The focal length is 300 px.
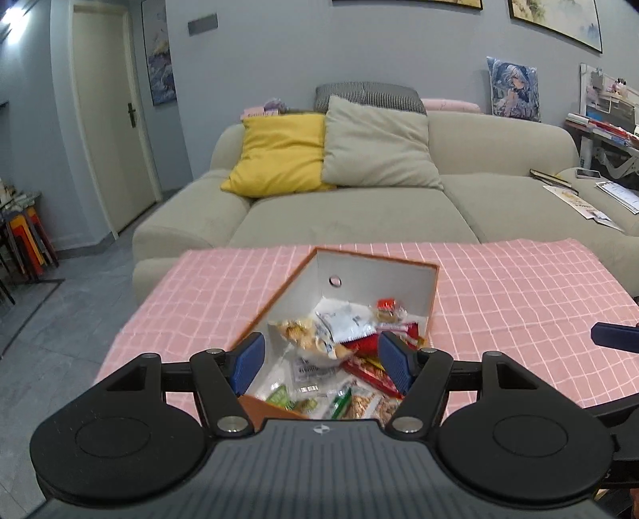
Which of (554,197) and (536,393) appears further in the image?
(554,197)

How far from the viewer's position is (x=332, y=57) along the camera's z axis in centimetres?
119.7

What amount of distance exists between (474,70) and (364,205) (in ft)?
3.542

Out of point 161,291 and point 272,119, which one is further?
point 272,119

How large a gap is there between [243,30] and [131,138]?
1.749 meters

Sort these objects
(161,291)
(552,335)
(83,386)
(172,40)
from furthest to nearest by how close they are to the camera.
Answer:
1. (172,40)
2. (83,386)
3. (161,291)
4. (552,335)

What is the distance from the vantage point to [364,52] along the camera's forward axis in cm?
116.9

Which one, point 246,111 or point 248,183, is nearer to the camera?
point 248,183

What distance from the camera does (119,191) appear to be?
209.5cm

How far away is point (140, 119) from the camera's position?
2208mm

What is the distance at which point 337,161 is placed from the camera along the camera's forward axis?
3.308ft

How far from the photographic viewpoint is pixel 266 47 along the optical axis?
3.850 ft

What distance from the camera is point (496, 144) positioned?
1164 mm

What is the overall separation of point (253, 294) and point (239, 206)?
52.9cm

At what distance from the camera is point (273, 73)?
4.110 feet

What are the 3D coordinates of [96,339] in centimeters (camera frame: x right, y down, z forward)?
(-105.5, 34.6, 107.6)

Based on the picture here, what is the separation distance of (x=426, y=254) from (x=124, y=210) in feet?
8.299

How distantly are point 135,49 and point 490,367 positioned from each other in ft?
10.630

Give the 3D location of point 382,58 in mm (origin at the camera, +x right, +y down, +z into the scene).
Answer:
(300, -1023, 1180)

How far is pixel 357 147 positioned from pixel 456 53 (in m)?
0.859

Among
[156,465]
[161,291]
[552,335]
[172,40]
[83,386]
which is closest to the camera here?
[156,465]

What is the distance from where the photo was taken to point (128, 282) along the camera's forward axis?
1.467 meters

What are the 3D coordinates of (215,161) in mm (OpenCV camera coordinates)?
(-502, -498, 1288)
